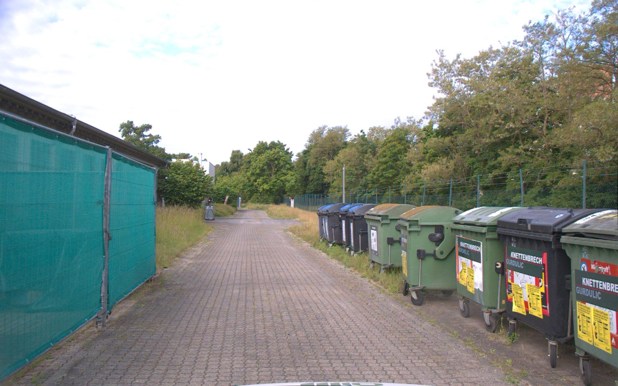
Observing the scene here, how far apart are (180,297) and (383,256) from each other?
4.18 m

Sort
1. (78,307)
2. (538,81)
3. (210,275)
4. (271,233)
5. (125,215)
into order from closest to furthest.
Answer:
(78,307) → (125,215) → (210,275) → (271,233) → (538,81)

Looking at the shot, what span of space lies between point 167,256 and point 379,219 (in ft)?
17.9

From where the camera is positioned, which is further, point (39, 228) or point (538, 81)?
point (538, 81)

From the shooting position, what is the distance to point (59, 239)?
455cm

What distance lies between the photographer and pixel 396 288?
29.4ft

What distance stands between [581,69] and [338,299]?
29253 millimetres

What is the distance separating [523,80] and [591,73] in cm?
438

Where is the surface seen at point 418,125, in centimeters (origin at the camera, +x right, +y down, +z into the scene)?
(1472, -858, 7315)

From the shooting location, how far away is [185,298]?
7823 millimetres

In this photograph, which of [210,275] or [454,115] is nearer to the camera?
[210,275]

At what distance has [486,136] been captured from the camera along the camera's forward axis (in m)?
43.2

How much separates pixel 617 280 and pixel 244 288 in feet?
20.2

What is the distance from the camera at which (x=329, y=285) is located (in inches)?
372

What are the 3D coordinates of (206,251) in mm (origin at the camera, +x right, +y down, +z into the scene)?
(-3352, 1815, 16166)

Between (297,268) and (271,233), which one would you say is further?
(271,233)

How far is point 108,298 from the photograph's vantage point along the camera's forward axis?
6.04 m

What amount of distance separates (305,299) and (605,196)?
28967 millimetres

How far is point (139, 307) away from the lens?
7.09m

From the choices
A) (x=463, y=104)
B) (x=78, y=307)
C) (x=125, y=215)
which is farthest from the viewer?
(x=463, y=104)

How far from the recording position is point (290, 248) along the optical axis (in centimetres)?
1793

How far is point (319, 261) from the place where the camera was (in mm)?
13665

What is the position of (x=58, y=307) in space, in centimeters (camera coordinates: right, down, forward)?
(-225, 99, 457)
